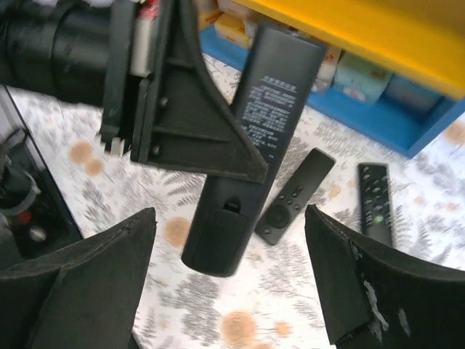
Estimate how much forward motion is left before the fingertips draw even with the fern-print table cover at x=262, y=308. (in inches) Looks like 0.8 inches.
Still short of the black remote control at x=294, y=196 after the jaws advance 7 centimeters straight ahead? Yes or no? yes
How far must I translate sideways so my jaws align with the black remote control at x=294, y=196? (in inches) Should be 3.3 inches right.
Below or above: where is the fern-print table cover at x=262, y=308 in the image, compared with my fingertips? In the image, the fern-print table cover at x=262, y=308 is below the fingertips.
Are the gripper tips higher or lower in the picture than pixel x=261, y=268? The gripper tips are higher in the picture.
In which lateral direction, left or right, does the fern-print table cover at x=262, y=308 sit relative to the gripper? Going by the photo, right.
